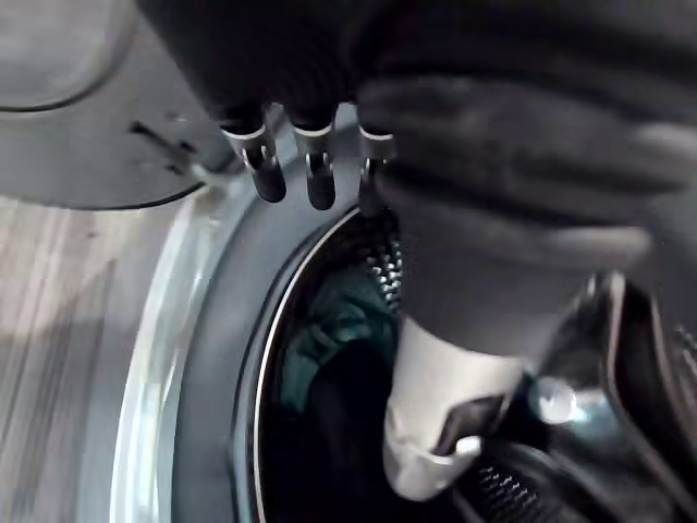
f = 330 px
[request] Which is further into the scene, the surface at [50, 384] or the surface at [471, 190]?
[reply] The surface at [50, 384]
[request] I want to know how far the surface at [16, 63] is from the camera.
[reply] 5in
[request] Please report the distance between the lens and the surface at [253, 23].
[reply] 2in
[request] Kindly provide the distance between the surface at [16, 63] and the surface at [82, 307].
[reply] 16in
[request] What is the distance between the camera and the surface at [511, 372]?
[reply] 3in
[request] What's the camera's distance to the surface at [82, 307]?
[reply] 17in
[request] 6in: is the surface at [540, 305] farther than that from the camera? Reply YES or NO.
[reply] NO
